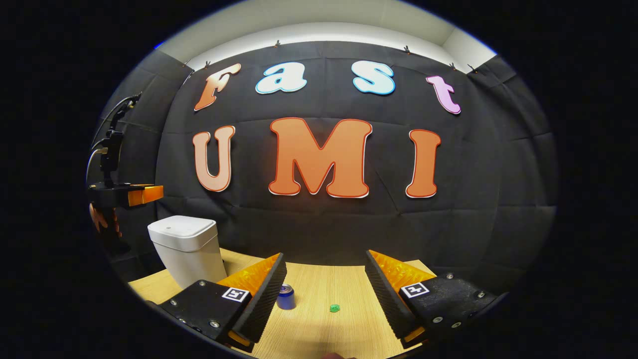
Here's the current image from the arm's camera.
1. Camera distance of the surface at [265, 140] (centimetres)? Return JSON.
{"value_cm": 59.6}
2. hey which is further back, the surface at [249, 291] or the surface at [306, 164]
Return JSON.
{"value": "surface at [306, 164]"}
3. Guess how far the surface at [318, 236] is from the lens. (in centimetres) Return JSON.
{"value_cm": 63.3}
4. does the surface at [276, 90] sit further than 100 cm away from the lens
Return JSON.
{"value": false}
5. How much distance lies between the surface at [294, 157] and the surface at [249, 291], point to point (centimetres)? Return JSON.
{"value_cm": 55.0}
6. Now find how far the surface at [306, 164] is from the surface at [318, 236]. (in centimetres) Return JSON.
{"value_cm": 33.4}
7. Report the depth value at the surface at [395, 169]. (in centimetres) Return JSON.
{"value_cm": 57.4}
